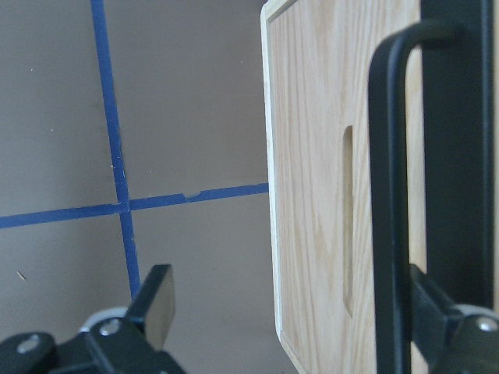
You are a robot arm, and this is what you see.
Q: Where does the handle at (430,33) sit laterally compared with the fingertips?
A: 0.050 m right.
